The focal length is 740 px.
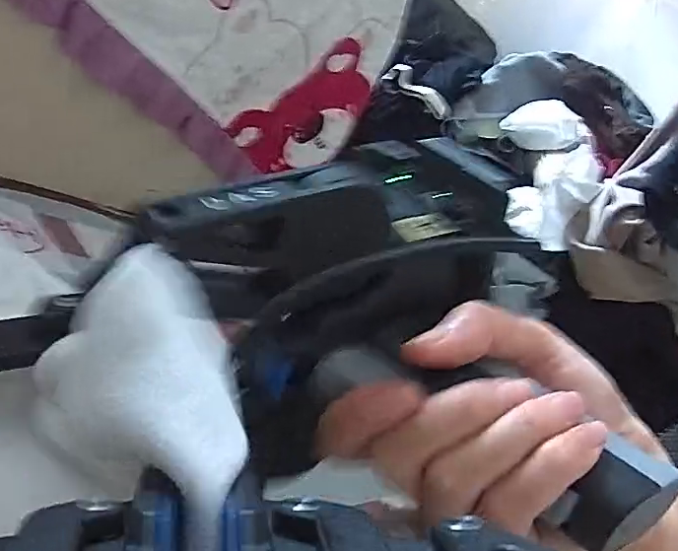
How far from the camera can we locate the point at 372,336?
23.2cm

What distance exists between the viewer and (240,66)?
0.831 metres

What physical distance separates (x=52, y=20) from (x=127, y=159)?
21.7 cm

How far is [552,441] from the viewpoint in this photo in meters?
0.208

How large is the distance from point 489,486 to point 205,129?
725 mm

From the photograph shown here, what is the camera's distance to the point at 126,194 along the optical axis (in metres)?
0.840

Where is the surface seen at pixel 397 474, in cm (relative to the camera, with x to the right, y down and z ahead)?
(1.9, 6.0, 21.8)

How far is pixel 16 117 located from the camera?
0.668 meters

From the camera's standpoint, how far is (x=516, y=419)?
0.688 ft

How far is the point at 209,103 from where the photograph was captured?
836 millimetres

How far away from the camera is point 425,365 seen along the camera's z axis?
0.226m

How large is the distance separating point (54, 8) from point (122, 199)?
28.1 centimetres

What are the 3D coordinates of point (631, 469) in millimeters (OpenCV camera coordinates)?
(91, 56, 205)

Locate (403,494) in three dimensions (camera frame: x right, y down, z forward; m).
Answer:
(0.022, 0.067, 0.221)

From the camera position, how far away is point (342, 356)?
226 mm
